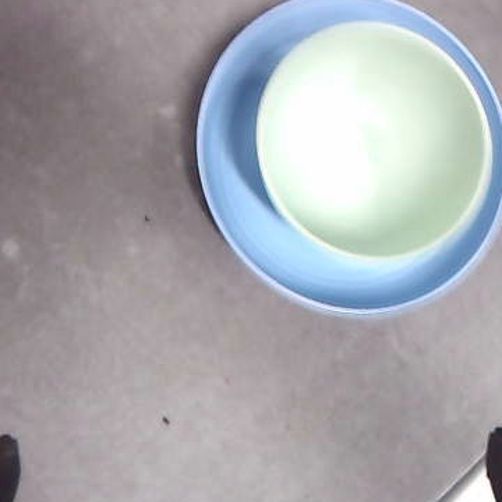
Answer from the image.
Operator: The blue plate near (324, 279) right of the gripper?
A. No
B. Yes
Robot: B.
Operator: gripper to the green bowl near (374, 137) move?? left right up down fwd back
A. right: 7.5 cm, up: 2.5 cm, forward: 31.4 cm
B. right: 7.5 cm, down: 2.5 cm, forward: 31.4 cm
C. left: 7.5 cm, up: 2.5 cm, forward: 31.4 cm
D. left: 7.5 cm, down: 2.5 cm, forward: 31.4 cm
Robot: A.
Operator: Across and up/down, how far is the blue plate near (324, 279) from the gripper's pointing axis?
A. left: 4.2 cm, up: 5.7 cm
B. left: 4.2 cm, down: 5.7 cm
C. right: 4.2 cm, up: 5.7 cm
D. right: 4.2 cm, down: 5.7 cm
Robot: D.
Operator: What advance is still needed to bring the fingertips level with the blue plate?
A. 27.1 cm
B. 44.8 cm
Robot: A.
